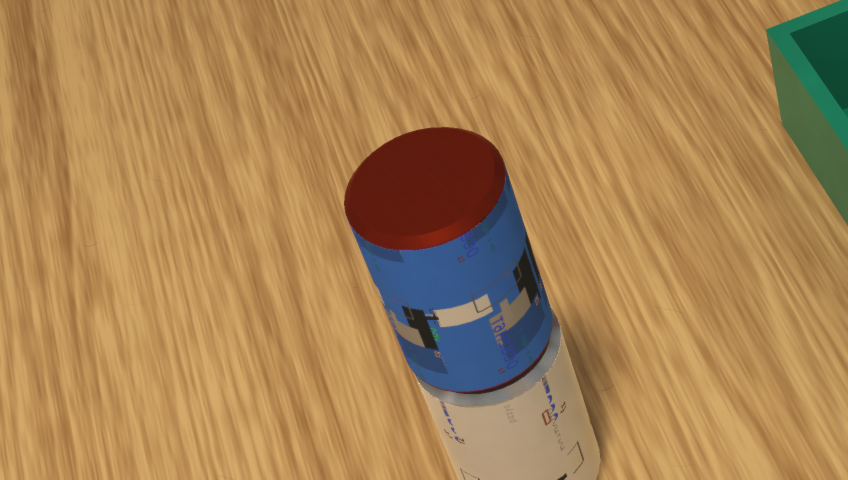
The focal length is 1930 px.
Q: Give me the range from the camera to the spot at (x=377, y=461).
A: Approximately 103.6 centimeters.
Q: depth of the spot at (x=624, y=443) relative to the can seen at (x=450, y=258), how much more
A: I'd say 16.6 centimeters.
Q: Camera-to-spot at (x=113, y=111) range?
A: Depth: 129.4 centimeters.
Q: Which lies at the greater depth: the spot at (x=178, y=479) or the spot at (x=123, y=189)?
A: The spot at (x=123, y=189) is further.
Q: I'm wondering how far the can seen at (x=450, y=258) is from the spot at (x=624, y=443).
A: I'd say 21.4 centimeters.
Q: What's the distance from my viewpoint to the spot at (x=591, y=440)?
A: Roughly 97.6 centimeters from the viewpoint.
